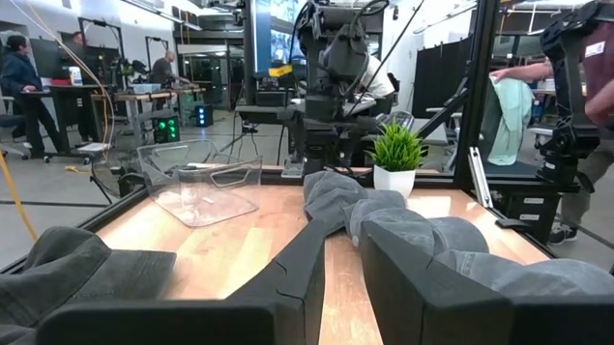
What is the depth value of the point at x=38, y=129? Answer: Somewhere near 353.9 centimeters.
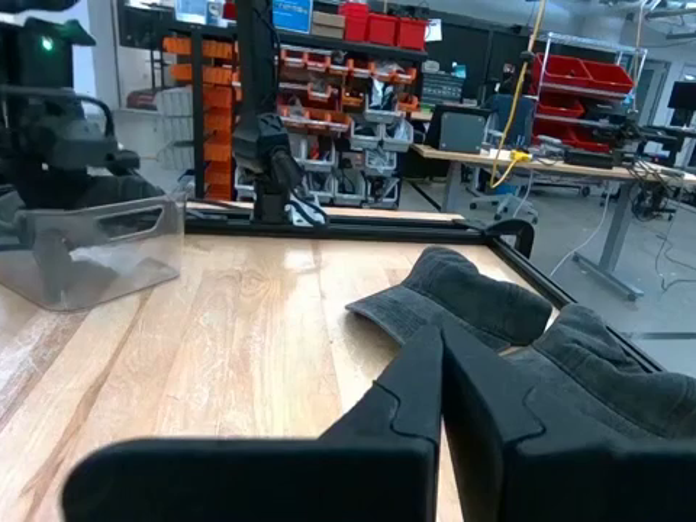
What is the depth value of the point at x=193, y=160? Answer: Somewhere near 264.6 centimeters.
